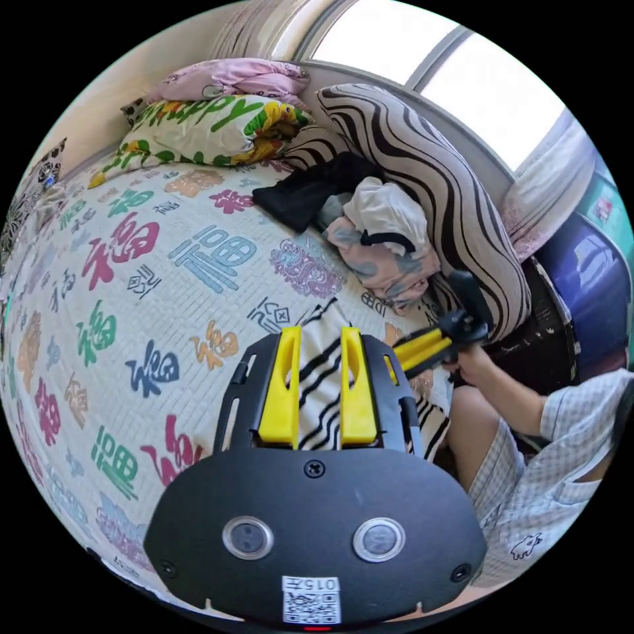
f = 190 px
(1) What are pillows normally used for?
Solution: Resting the head
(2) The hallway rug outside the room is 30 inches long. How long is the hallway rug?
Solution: 30 inches
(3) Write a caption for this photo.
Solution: A black and yellow gripper holds striped fabric over a bed with a colorful patterned cover.
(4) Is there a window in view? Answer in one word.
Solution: Yes
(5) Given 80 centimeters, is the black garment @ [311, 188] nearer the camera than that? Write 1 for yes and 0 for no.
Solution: 1
